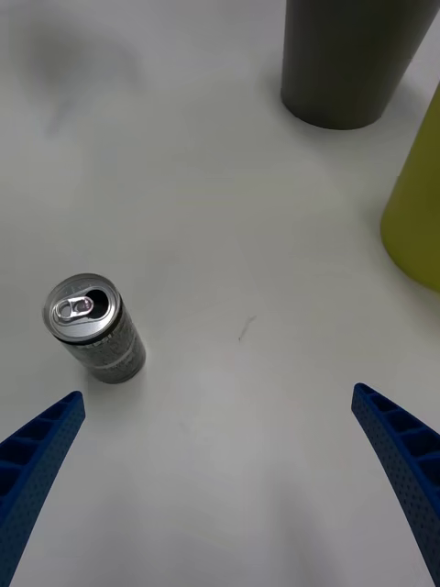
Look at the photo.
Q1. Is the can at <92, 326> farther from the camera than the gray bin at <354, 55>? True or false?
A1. false

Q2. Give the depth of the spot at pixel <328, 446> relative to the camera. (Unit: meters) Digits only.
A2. 0.299

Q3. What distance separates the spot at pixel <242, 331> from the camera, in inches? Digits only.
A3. 13.7

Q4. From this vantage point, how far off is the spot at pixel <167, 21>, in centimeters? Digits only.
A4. 63.9

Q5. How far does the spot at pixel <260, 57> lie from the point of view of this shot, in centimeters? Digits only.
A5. 58.5

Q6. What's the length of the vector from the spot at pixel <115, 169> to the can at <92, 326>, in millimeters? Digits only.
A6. 284

